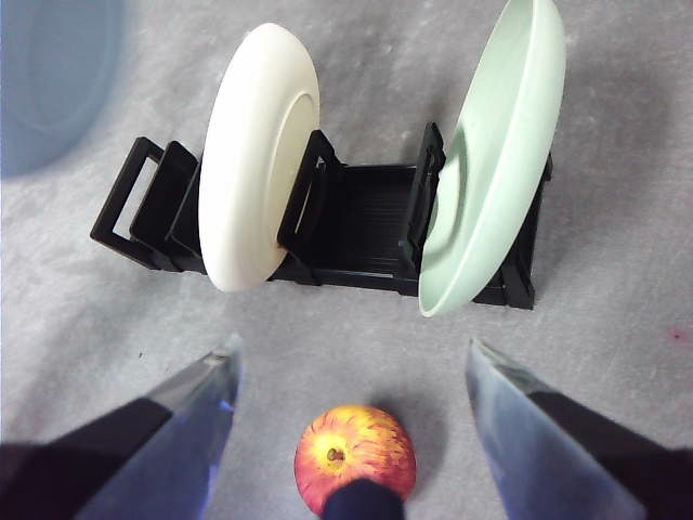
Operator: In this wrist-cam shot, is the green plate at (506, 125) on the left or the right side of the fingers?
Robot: Right
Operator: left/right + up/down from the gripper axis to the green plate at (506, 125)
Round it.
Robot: 0.07 m to the right, 0.05 m up
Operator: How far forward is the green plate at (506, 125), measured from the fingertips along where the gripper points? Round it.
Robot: 0.10 m
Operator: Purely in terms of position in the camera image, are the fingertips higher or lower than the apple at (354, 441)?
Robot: Higher
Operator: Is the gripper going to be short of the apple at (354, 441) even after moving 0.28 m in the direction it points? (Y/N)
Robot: N
